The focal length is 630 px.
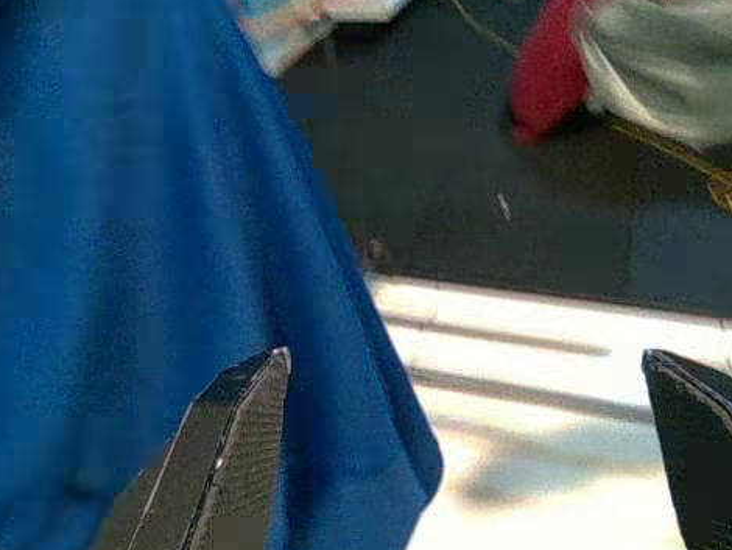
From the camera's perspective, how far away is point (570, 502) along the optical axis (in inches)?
32.22

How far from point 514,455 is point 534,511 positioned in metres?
0.081

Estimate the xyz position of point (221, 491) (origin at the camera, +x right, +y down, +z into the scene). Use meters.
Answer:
(-0.017, 0.026, 0.077)

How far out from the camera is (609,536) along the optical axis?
0.782m

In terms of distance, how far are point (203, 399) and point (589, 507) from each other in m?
0.837

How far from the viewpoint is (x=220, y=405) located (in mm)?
91

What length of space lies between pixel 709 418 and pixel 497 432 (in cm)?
85.3

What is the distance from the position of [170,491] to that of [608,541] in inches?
33.11

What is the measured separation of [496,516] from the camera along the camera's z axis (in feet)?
2.710

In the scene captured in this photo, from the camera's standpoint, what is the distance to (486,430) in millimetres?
904

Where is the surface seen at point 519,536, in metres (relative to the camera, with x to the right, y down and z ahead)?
(0.202, 0.344, 0.806)

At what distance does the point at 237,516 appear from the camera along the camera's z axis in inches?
3.22

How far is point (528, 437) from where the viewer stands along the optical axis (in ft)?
2.902

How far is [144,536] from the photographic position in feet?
0.235

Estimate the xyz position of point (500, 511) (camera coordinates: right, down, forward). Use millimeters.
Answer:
(182, 319, 829)

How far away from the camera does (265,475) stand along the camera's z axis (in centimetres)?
9.4
